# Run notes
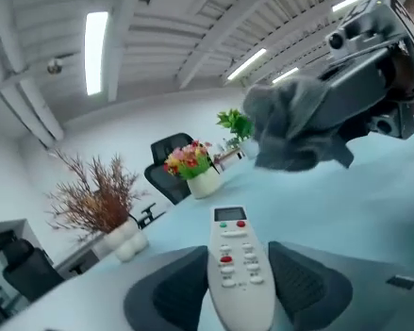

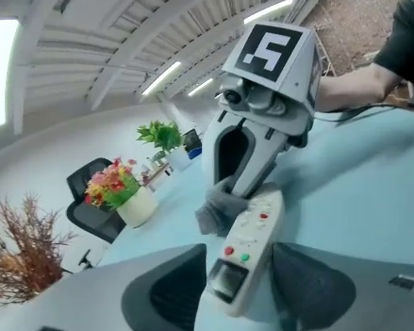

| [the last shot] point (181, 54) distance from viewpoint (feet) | 13 |
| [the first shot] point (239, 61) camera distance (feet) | 13 |
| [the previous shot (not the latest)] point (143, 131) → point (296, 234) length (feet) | 12 |
